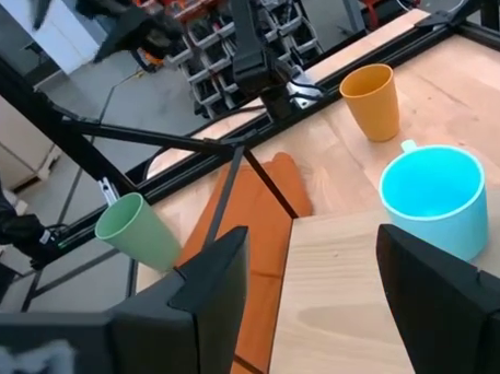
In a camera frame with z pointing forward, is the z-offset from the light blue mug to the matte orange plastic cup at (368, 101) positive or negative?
positive
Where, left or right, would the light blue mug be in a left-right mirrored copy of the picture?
left
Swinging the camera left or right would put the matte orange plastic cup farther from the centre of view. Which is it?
left
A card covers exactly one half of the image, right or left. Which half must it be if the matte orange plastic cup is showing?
left
